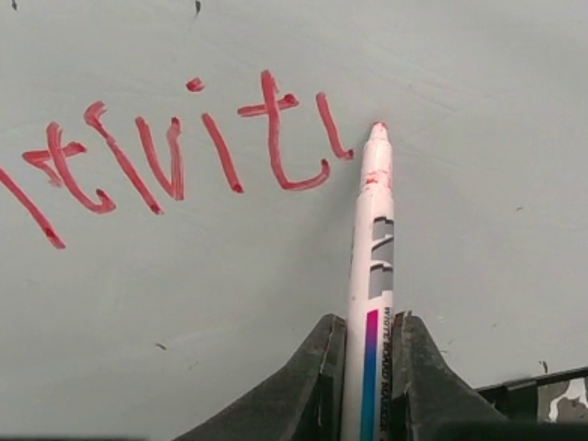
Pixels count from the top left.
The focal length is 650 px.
Along the camera's viewing axis, the point at 118,360 is twenty-three centimetres out.
Along the camera's viewing axis, the point at 136,14 is sixteen centimetres out.
Along the camera's viewing axis, the point at 166,97 is eighteen centimetres out.
Along the camera's viewing axis, the point at 545,325 is twenty-three centimetres out.
